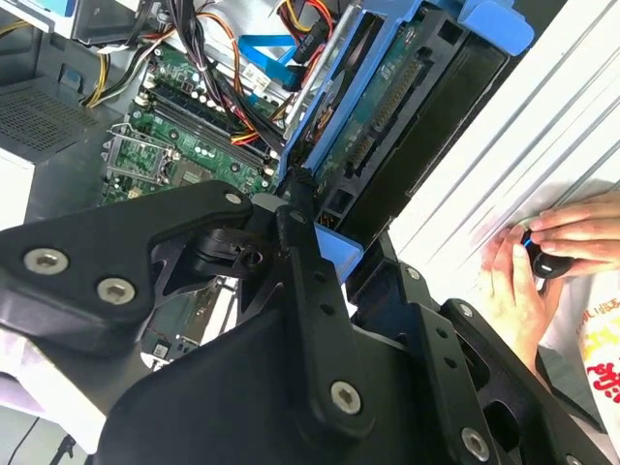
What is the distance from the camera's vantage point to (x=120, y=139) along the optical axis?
41.5 centimetres

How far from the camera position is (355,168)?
0.12 metres

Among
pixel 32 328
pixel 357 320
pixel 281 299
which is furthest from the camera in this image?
pixel 357 320

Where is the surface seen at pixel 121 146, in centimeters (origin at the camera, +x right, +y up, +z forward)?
(-21.0, 9.5, 43.0)

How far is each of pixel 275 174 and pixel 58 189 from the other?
0.703 feet

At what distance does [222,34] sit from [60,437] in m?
1.39

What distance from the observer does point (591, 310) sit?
1.954 feet

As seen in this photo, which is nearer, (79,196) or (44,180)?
(44,180)

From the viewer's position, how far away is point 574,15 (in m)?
0.36

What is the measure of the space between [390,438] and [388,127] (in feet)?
0.26

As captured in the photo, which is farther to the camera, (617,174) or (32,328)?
(617,174)

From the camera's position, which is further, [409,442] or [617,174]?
[617,174]

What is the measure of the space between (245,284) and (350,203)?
0.04 meters

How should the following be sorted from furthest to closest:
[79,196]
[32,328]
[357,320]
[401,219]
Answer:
[401,219] > [79,196] > [357,320] > [32,328]

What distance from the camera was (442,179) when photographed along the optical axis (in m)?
0.45

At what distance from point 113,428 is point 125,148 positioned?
0.44 m

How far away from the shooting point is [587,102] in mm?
399

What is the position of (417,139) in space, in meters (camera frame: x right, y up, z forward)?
(0.031, 0.026, 0.110)

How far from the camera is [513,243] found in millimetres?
441

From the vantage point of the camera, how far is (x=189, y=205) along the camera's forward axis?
0.10 meters

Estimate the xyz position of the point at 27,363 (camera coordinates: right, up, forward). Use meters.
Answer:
(-0.046, -0.022, 0.062)

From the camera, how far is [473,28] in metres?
0.09
